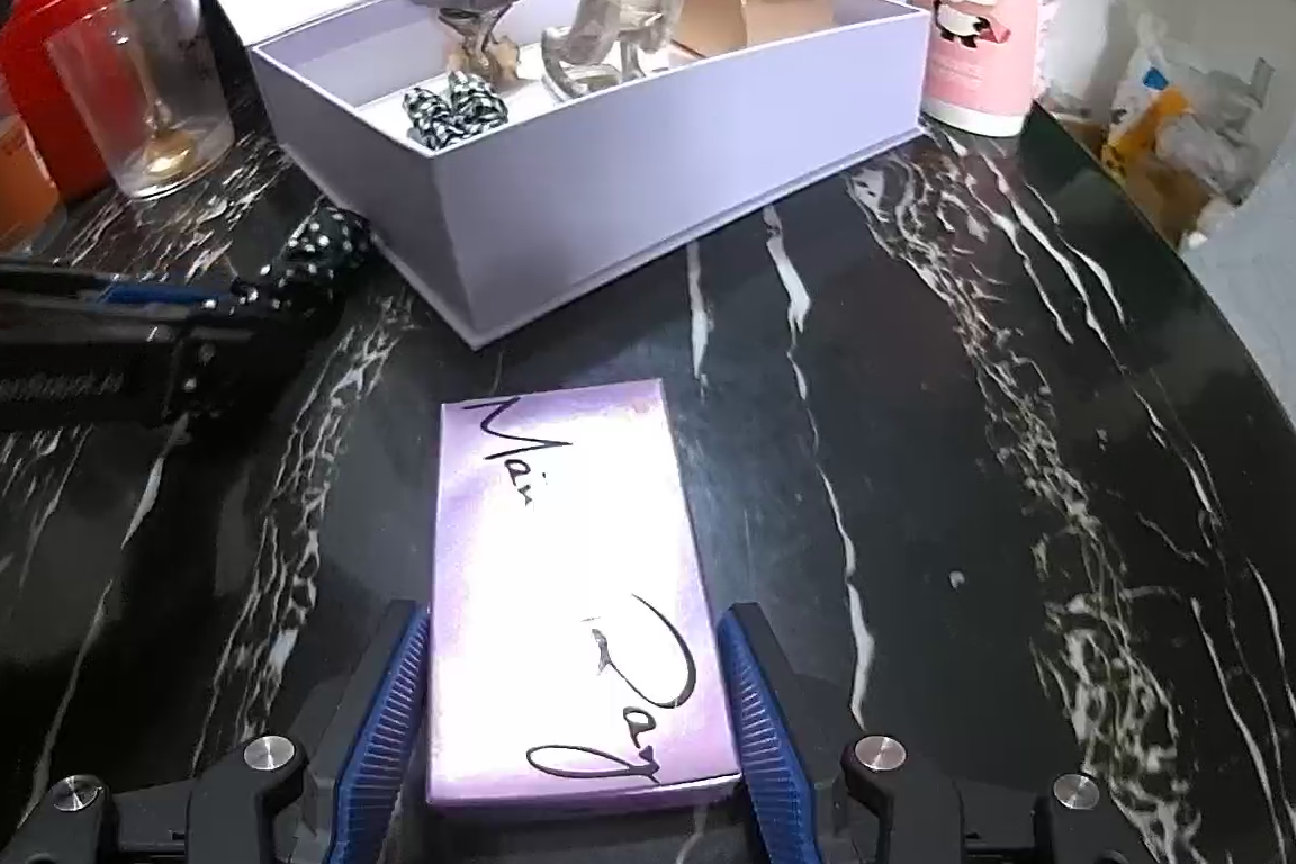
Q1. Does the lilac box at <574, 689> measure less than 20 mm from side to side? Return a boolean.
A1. false

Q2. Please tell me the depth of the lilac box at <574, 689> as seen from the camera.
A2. The depth is 10.7 cm.

